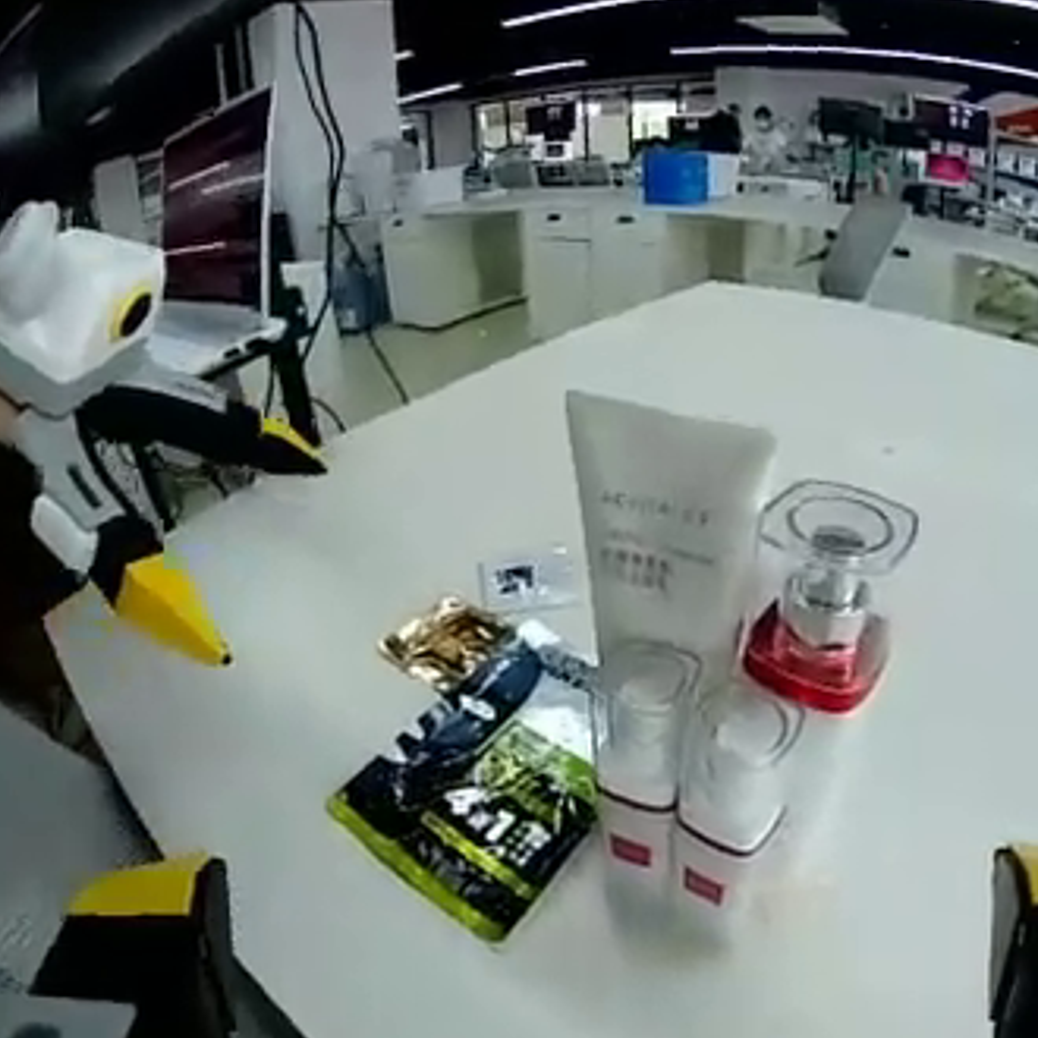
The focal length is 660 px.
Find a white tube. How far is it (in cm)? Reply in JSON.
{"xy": [668, 482], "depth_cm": 17.2}
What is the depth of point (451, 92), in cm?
457.2
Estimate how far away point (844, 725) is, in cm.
17.1
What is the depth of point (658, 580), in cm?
18.5
